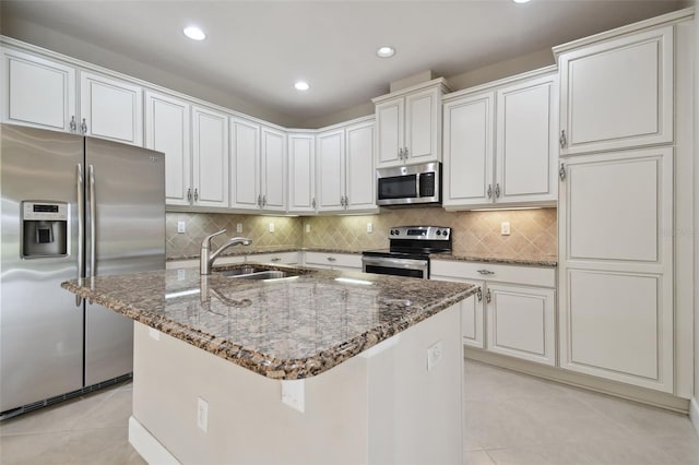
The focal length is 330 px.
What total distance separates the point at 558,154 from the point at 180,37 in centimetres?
314

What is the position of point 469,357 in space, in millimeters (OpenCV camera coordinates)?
(1080, 1129, 2955)

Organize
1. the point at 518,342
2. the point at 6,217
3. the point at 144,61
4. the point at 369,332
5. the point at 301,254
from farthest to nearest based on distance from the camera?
the point at 301,254
the point at 144,61
the point at 518,342
the point at 6,217
the point at 369,332

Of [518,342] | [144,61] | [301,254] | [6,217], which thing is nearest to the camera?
[6,217]

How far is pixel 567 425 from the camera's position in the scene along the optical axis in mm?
1922

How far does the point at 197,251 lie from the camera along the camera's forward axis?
3611 mm

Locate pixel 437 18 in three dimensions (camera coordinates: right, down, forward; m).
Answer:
(0.66, -1.60, 2.45)

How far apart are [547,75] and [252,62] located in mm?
2561

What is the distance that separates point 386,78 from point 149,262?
2.81m

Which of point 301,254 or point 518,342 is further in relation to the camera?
point 301,254

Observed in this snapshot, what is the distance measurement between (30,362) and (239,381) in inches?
69.6

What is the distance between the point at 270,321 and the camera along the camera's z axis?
823 millimetres

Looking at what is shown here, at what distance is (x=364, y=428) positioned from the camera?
0.83 metres

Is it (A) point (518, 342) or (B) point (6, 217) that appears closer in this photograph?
(B) point (6, 217)

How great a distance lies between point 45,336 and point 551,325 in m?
3.42

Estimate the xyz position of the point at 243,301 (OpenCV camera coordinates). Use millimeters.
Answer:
(-345, 224, 1059)

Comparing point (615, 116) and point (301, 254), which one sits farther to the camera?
point (301, 254)

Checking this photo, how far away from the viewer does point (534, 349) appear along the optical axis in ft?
8.21

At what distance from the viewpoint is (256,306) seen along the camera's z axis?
99 cm

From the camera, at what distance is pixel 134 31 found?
2.61 metres

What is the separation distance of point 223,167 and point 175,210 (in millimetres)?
661

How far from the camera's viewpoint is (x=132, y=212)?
95.7 inches

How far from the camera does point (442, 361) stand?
1241 millimetres
